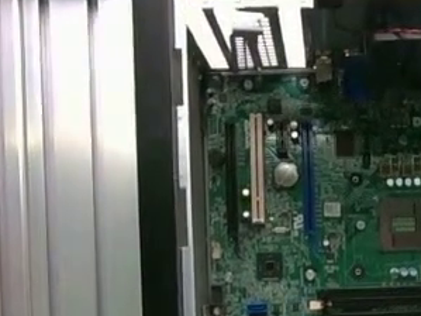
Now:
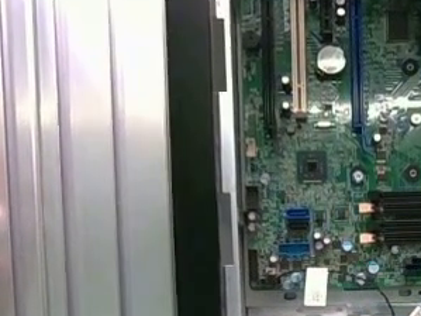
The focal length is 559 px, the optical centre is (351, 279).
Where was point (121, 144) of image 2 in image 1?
[102, 243]
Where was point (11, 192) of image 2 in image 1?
[3, 285]
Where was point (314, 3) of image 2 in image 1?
[271, 126]
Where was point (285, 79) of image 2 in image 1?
[245, 191]
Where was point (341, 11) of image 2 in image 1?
[295, 134]
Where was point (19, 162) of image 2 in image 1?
[10, 259]
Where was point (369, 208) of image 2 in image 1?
[319, 305]
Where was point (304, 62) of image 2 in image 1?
[263, 177]
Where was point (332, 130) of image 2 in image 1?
[288, 234]
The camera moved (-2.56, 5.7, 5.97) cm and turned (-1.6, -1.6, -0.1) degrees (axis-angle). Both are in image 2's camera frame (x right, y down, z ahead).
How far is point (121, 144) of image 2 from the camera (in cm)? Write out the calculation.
Same point in image 1: (102, 243)
Lens distortion: small
Without the rotation = (102, 243) rotated by (1.6, 1.6, 0.1) degrees = (120, 227)
Disparity in y = 227 - 144 = 83 px
Pixels from centre = 227 - 279 = -52 px
Depth = (focal length * move down - pixels from centre * move ahead) / disparity = (559 * 5.7 - (-52) * 5.97) / 83 = (3186.3 - (-310.44)) / 83 = 3496.74 / 83 = 42.1 cm
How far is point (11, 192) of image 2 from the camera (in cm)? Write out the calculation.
Same point in image 1: (3, 285)
Lens distortion: too large to triangulate
Depth by eye: about 41.5 cm
